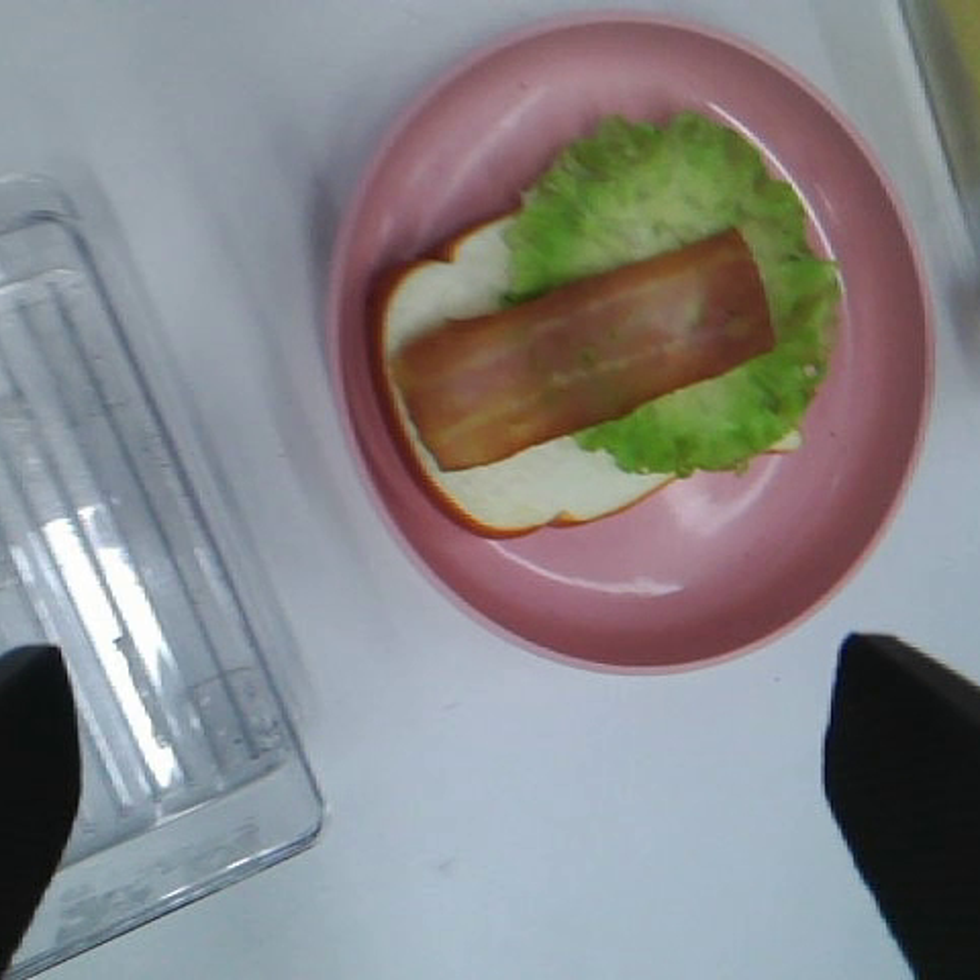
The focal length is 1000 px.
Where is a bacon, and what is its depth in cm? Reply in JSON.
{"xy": [552, 366], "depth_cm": 31.4}
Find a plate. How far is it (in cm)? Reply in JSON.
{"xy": [684, 580], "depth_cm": 35.9}
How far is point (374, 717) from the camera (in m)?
0.34
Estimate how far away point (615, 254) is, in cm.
32.4
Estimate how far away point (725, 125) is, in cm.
34.6
